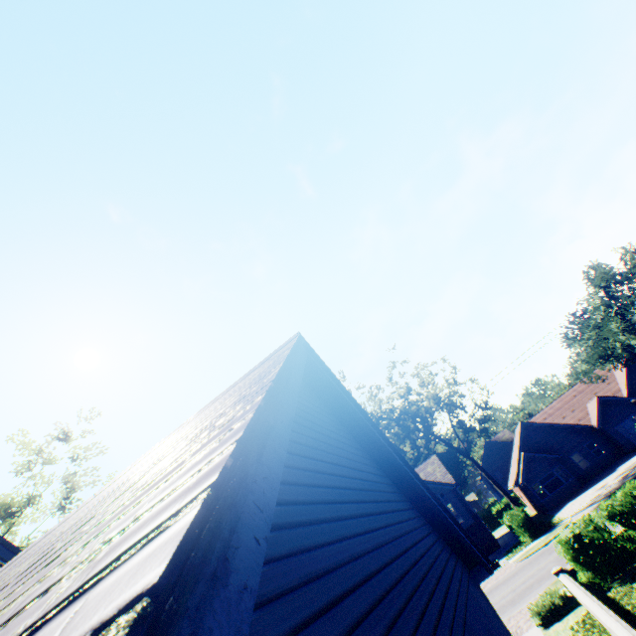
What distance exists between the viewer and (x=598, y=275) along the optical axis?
3391 centimetres

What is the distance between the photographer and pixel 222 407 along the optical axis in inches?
130

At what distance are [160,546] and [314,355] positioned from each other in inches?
191

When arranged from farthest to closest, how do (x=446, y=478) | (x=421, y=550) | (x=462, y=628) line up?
(x=446, y=478)
(x=421, y=550)
(x=462, y=628)

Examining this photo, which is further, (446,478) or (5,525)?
(446,478)

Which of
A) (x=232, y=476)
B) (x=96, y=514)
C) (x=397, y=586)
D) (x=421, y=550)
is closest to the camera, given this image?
(x=232, y=476)

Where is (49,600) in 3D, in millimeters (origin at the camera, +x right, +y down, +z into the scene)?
(-967, 1018, 1145)

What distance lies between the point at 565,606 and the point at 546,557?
958 centimetres

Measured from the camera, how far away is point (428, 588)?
12.4 ft

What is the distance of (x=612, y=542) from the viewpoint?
13.0 metres

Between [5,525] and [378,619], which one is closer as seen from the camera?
[378,619]

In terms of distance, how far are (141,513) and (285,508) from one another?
117 centimetres

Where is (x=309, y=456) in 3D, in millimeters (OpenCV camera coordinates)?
(-90, 1476, 3387)

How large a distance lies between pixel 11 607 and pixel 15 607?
0.47 ft

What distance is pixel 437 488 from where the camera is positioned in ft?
122

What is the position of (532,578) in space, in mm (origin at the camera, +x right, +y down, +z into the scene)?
(12259, 14932, 18203)

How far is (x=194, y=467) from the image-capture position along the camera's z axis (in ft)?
4.74

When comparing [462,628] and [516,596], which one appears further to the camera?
[516,596]

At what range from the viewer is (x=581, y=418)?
36.6 metres

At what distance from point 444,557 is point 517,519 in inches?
1108

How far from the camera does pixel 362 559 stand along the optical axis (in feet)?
9.08

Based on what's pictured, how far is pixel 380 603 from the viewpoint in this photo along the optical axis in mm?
2506

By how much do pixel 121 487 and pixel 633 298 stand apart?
1775 inches
